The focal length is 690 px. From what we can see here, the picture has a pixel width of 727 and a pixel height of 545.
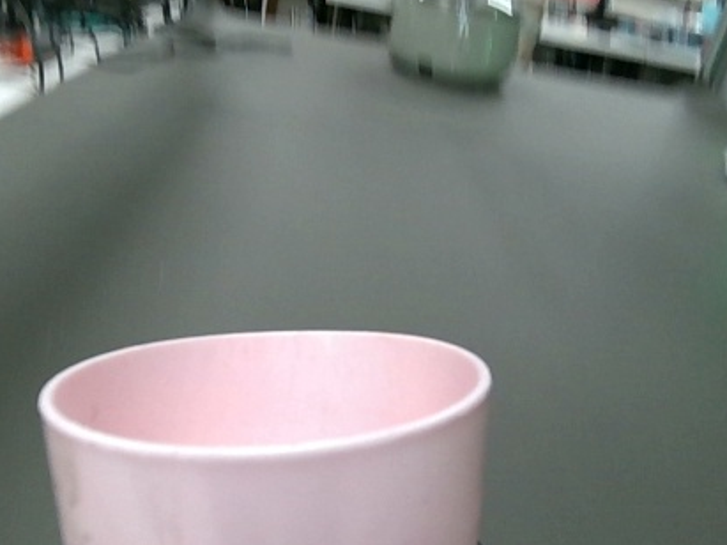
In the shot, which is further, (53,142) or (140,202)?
(53,142)

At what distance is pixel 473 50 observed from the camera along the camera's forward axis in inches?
49.79

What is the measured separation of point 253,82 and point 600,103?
0.700 m

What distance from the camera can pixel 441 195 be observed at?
0.722 m

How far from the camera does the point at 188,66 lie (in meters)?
1.048

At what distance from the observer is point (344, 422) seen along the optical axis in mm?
145

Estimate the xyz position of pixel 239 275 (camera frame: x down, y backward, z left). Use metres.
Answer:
(0.002, -0.494, 0.090)

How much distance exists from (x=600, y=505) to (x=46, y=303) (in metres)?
0.340

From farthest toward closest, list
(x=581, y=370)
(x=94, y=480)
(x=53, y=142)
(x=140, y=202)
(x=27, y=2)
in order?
(x=27, y=2), (x=53, y=142), (x=140, y=202), (x=581, y=370), (x=94, y=480)

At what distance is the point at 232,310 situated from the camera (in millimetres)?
449

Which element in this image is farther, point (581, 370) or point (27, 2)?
point (27, 2)

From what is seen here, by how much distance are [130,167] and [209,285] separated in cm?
23.5

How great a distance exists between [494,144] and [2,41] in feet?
2.244

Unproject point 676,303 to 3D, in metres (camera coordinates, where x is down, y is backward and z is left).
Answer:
(0.026, -0.578, -0.261)

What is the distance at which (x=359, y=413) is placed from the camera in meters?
0.144

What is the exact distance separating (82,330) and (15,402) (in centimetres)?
7.2

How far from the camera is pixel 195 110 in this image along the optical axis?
84.4 centimetres

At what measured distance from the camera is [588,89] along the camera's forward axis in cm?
147.3

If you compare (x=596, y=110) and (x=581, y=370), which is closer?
(x=581, y=370)

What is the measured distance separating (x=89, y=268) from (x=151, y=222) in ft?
0.298

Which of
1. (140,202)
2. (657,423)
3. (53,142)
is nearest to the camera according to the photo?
(657,423)

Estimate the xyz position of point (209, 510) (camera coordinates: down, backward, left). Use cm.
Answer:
(2.9, -8.0, 1.8)

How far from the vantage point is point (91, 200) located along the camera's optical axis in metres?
0.563
